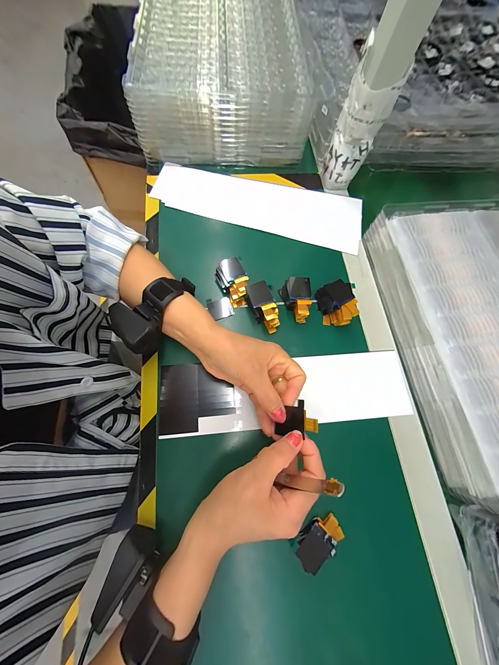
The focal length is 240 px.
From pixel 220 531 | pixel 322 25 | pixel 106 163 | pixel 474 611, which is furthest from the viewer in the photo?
pixel 106 163

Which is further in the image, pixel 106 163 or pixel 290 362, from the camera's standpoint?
pixel 106 163

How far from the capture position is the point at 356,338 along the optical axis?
0.330m

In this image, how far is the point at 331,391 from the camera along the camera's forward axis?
311mm

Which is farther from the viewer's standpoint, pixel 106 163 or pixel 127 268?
pixel 106 163

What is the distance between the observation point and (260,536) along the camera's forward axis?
182 millimetres

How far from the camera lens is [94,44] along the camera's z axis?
735 mm

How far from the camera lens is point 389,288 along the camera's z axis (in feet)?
1.139

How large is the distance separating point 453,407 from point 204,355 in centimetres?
28.4

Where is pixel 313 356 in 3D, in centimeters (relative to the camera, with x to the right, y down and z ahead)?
(8.6, 3.3, 31.8)

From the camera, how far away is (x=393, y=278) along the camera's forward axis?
0.338 metres

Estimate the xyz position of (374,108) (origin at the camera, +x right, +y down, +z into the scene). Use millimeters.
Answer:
(159, -284, 301)

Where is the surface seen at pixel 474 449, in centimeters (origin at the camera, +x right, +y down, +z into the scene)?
(23.8, 12.4, 25.0)

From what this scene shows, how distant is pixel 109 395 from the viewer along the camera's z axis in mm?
334

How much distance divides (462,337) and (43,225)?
0.454m

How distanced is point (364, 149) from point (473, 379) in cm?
33.3

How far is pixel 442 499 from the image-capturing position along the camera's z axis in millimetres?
275

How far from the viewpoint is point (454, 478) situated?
0.275 metres

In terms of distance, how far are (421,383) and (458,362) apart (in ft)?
0.157

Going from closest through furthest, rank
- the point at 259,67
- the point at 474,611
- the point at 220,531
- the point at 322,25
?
the point at 220,531 < the point at 474,611 < the point at 259,67 < the point at 322,25

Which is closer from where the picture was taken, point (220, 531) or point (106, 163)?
point (220, 531)

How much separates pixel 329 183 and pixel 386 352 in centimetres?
29.7

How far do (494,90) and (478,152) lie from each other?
0.336 ft
